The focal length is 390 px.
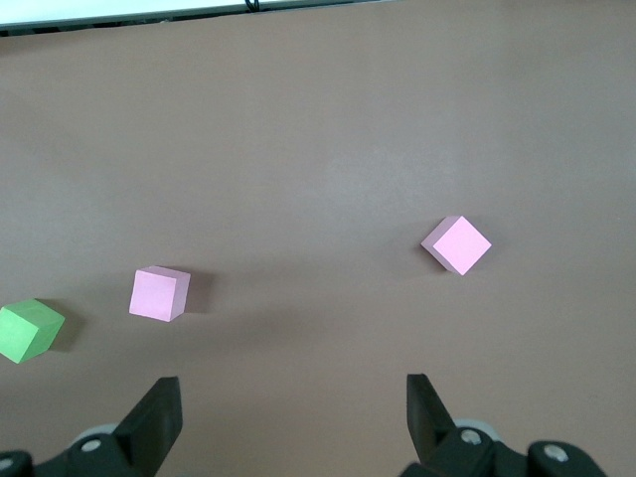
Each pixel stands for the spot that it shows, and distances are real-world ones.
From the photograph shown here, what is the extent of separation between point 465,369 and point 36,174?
73.6 centimetres

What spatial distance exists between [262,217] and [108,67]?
329mm

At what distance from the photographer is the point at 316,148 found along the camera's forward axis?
0.588 meters

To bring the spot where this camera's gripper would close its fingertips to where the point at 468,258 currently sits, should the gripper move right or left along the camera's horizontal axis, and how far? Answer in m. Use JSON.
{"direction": "right", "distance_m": 0.215}

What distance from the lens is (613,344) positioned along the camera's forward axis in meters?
0.600

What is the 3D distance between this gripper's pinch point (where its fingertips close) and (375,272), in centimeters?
44.3

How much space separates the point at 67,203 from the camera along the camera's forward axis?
0.592 meters

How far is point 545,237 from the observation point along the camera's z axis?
593 millimetres

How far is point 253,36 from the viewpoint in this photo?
581 mm

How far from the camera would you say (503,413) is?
60.6cm

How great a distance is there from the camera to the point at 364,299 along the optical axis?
23.54 inches

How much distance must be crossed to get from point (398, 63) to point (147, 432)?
0.594 m

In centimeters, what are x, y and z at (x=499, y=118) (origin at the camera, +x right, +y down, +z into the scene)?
(27.4, -18.6, 58.4)

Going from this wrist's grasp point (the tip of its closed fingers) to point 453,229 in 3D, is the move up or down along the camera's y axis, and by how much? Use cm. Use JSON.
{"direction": "up", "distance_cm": 7.5}

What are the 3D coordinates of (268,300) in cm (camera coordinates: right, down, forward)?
(-8.0, 9.4, 59.8)

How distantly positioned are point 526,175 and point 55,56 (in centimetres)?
74.5

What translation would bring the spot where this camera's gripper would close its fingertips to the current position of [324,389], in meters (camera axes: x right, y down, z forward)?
(0.017, 0.175, 0.441)

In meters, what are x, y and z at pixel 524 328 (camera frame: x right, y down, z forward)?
(0.320, 0.139, 0.600)

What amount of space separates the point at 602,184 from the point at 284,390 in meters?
0.589

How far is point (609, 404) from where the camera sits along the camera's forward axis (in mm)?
605

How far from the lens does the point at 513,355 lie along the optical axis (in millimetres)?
602

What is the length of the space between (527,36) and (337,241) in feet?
1.397
